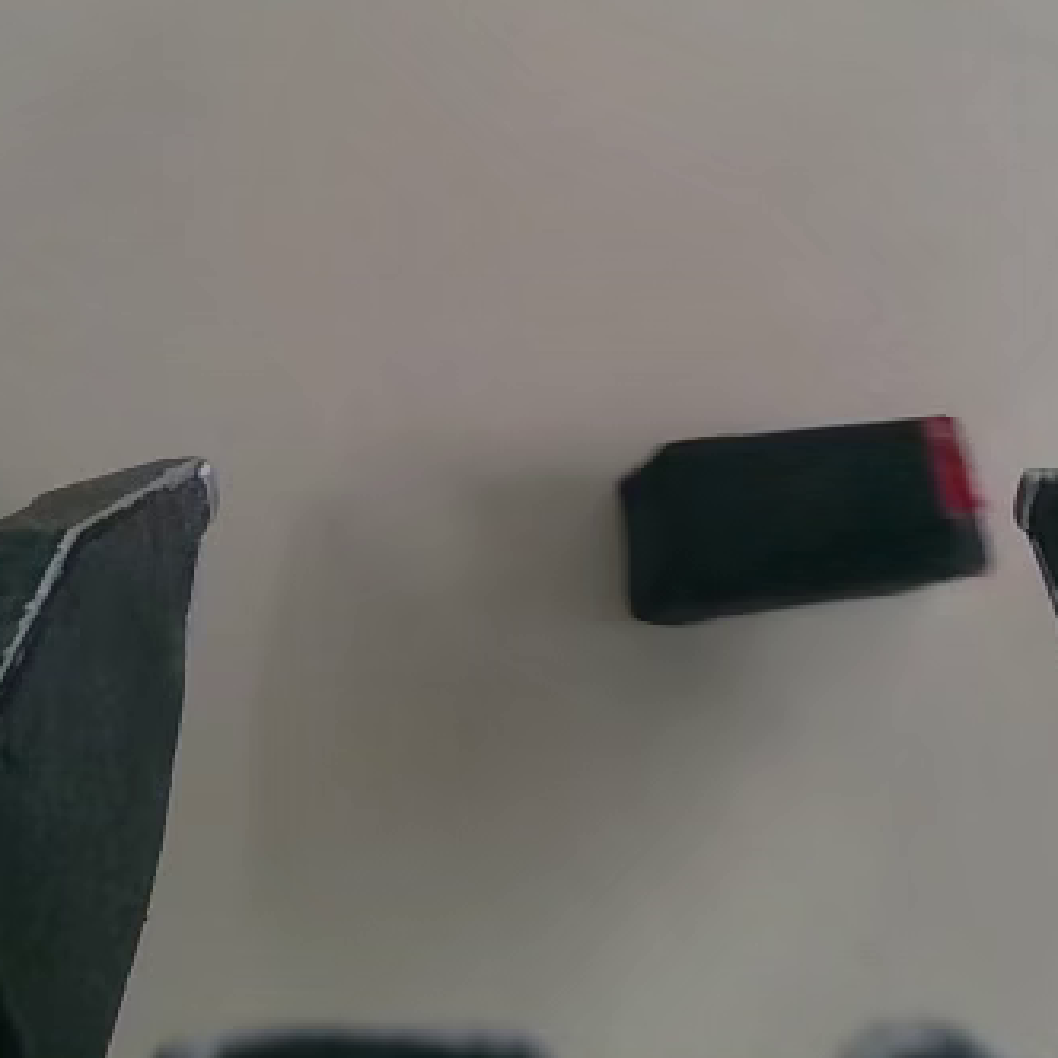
A grasp on the small black block at x=839, y=511 requires a jaw opening of about 0.6 in.
